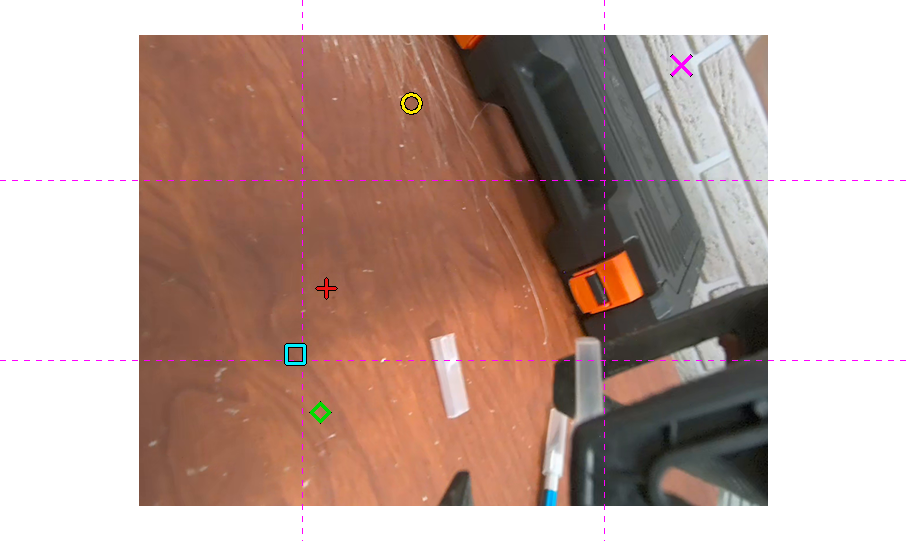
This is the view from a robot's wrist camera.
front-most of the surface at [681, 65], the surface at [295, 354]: surface at [295, 354]
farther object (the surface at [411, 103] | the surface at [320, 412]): surface at [411, 103]
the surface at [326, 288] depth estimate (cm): 19.6
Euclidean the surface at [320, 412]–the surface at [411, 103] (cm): 19.1
